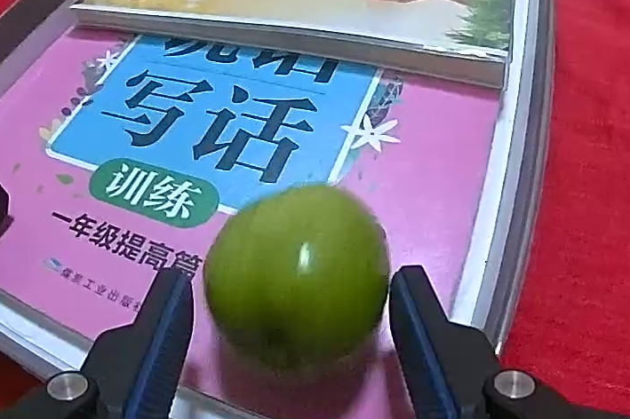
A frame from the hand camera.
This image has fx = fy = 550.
Input: Sliding a ruler held flat across the picture from its top edge downward, which of the green fruit at pixel (x=299, y=270) or the pink-covered book at pixel (x=125, y=149) does the ruler reach first?
Output: The pink-covered book.
Input: After rotating the picture a whole turn, is the green fruit at pixel (x=299, y=270) on the right or left of the pink-covered book at pixel (x=125, y=149)?
Output: Right.
Input: If the green fruit at pixel (x=299, y=270) rolls and bumps the pink-covered book at pixel (x=125, y=149), does the pink-covered book at pixel (x=125, y=149) get pushed left or right as the camera sees it?
Output: Left.
